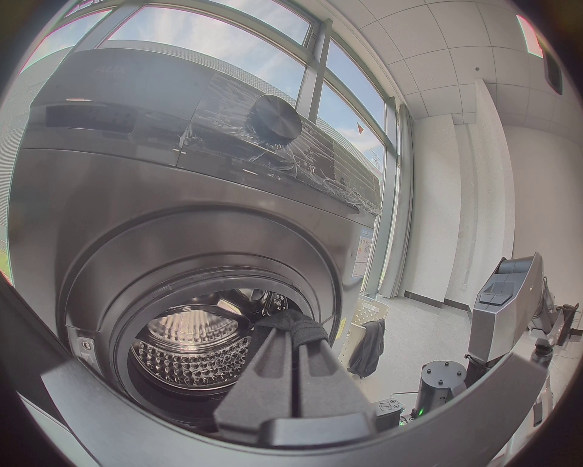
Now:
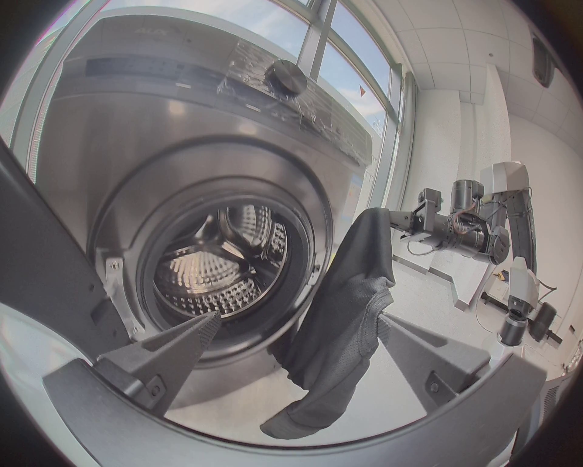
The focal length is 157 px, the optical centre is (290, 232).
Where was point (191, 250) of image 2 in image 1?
[184, 308]
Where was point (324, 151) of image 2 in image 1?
[327, 207]
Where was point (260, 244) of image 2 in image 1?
[261, 300]
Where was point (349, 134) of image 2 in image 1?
[355, 183]
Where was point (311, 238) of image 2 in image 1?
[316, 307]
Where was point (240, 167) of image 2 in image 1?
[219, 242]
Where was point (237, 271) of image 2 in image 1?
[236, 329]
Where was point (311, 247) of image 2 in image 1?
[316, 316]
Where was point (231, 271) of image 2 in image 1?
[229, 328]
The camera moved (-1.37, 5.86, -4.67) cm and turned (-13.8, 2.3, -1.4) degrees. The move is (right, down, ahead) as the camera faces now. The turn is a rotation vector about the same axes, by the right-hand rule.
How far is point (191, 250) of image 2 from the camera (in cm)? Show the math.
In image 1: (184, 308)
Lens distortion: too large to triangulate
Depth by eye: about 44.9 cm
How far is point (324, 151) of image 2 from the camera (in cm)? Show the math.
In image 1: (327, 207)
Lens distortion: too large to triangulate
Depth by eye: about 26.9 cm
